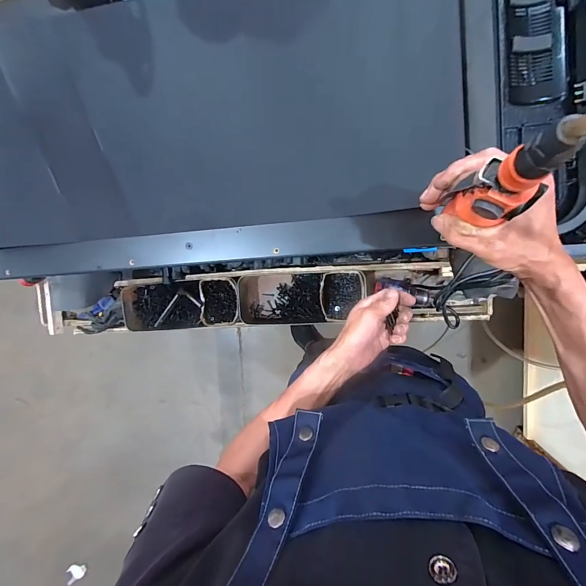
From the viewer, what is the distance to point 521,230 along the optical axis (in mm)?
281

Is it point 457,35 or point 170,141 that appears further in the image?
point 170,141

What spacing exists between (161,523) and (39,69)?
731 millimetres

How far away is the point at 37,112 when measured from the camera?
0.564 metres

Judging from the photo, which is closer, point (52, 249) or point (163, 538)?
point (163, 538)

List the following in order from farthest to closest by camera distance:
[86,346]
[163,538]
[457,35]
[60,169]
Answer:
[86,346] → [60,169] → [457,35] → [163,538]

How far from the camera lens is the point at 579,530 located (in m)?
0.206

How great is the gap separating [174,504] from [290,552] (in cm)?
14.3

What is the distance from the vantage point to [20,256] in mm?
576

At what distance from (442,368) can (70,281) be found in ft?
2.381

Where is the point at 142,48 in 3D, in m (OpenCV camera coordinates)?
(-0.253, -0.410, 0.541)

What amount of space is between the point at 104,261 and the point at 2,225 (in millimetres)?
174

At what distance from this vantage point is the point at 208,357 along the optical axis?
5.025ft

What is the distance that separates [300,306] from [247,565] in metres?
0.621

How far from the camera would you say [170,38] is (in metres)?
0.534

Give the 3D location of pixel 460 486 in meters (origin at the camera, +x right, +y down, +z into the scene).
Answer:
(0.128, 0.148, 0.245)

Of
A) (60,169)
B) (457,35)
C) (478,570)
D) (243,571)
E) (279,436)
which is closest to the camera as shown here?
(478,570)

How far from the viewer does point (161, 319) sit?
0.858m

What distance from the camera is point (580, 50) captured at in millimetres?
459

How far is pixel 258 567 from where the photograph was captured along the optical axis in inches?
8.93

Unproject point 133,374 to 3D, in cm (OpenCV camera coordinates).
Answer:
(-95.6, 48.8, 194.3)

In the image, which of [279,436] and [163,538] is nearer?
[163,538]

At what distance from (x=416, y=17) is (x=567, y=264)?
42.3 cm
